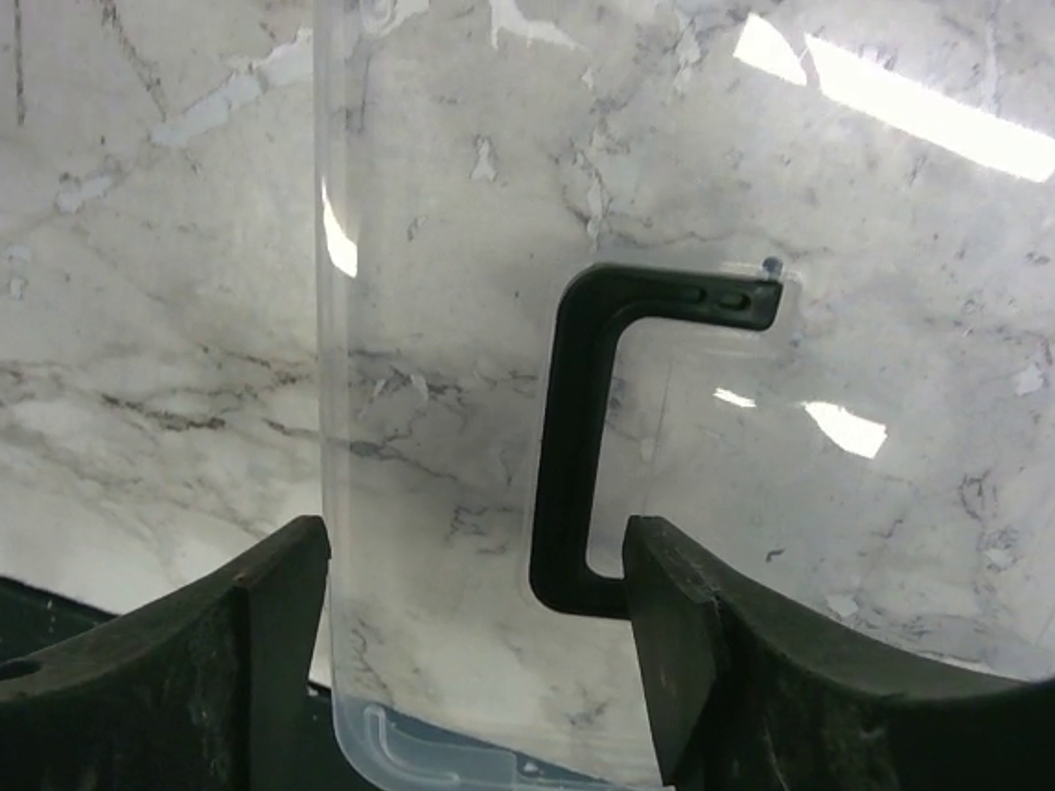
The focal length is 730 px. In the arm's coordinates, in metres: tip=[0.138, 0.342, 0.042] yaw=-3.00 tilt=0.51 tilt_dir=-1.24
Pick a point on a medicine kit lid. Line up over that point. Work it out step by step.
Medicine kit lid: pixel (838, 188)
Going straight down, the gripper lands at: (489, 474)
Gap right in the image ≈ 0.070 m
Gap up in the image ≈ 0.067 m
Image right, in the arm's axes = (cos(yaw), sin(yaw)) = (cos(-3.00), sin(-3.00)) = (-0.990, -0.141)
Image up, in the arm's axes = (-sin(yaw), cos(yaw)) = (0.141, -0.990)
Move = gap right × image right + gap up × image up = 0.070 × (-0.990, -0.141) + 0.067 × (0.141, -0.990) = (-0.060, -0.076) m
New position = tip + move = (0.138, 0.342) + (-0.060, -0.076) = (0.078, 0.266) m
Distance to move = √((-0.060)² + (-0.076)²) = 0.097 m
Already lined up (within 0.02 m)? 0.097 ≥ 0.02, so no
